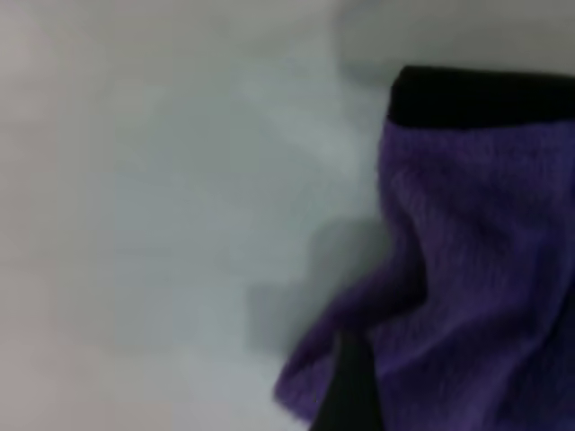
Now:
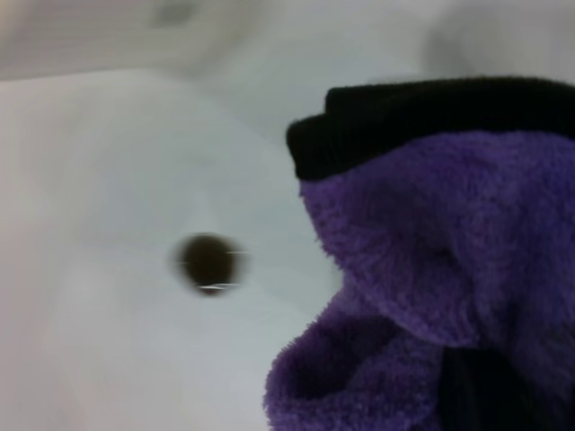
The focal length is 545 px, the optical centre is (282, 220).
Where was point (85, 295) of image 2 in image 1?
out of view
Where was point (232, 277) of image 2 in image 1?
out of view
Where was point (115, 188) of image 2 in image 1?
out of view
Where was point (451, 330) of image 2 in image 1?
moved
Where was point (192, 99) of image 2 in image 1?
out of view
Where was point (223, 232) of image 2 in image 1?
out of view
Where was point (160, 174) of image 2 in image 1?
out of view
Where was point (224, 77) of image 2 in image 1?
out of view
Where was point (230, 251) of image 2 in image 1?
out of view
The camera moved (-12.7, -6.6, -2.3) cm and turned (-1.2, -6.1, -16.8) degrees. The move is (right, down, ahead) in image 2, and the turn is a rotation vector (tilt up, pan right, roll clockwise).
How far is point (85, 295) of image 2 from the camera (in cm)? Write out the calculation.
In image 1: out of view, so can't triangulate
Estimated depth ~ 23.9 cm
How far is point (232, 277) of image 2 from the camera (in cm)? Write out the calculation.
In image 1: out of view, so can't triangulate
Estimated depth ~ 21.9 cm
